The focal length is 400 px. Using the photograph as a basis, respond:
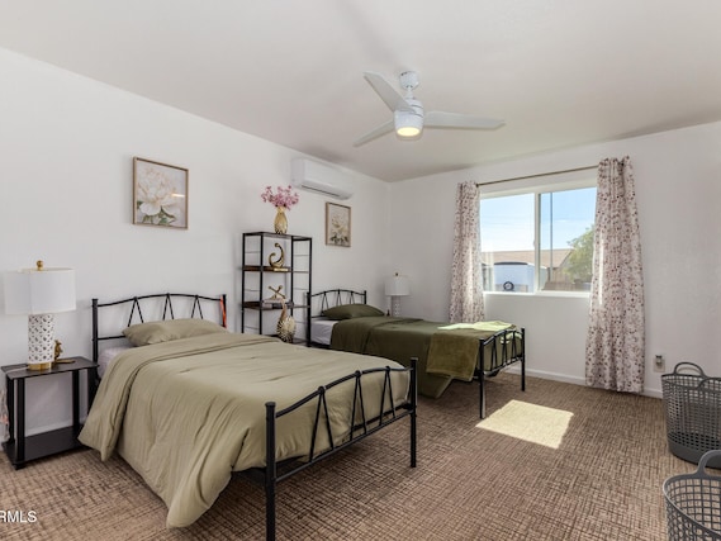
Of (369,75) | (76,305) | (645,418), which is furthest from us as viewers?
(645,418)

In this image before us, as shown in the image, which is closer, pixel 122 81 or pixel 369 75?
pixel 369 75

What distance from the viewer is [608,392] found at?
13.9ft

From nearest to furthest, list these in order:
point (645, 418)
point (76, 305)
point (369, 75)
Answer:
point (369, 75), point (76, 305), point (645, 418)

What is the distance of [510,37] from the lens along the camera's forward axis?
2477 millimetres

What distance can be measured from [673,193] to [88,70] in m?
5.25

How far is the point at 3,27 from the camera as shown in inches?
93.6

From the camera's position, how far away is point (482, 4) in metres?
2.18

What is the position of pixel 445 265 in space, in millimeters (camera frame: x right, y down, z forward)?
(1176, -70, 5612)

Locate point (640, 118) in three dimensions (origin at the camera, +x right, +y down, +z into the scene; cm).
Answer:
(256, -139, 373)

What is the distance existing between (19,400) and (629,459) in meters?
3.86

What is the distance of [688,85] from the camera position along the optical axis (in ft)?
10.2

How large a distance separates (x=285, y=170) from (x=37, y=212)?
241cm

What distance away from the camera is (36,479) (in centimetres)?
227

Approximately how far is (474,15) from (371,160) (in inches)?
112

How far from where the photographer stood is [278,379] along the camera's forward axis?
216 cm

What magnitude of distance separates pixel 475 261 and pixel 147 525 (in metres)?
4.34

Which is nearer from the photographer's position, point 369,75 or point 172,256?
point 369,75

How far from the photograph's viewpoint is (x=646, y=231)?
4173 mm

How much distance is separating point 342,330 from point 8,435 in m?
2.81

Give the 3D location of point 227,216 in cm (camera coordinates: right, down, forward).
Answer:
(-133, -54, 398)

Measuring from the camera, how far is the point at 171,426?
202 cm

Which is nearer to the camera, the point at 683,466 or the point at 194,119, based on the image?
the point at 683,466
